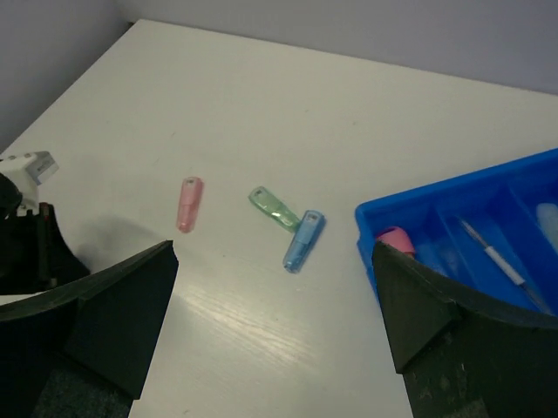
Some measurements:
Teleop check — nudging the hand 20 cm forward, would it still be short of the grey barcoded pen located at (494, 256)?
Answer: no
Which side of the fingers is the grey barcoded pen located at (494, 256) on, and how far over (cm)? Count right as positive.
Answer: 23.9
